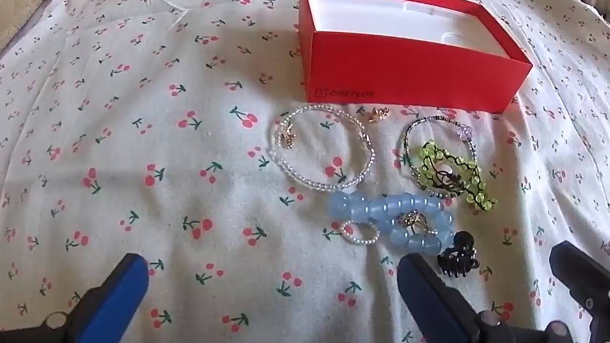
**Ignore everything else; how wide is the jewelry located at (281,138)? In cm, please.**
6.6 cm

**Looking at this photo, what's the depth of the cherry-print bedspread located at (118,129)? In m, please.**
0.184 m

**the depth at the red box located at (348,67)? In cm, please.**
17.2 cm

